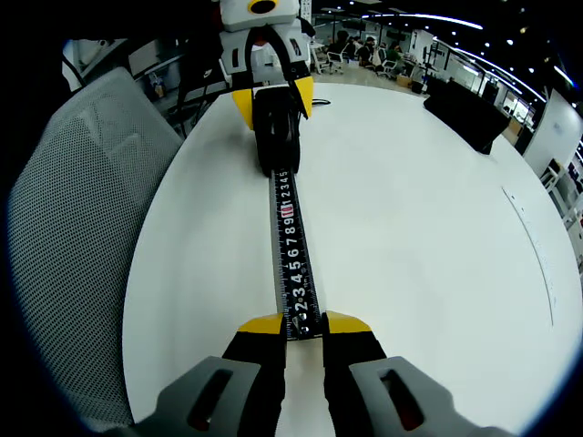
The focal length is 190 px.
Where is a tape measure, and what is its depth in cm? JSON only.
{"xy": [302, 314], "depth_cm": 11.0}
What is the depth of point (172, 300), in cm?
12.8
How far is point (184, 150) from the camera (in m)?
0.254
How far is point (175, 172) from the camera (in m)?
0.223
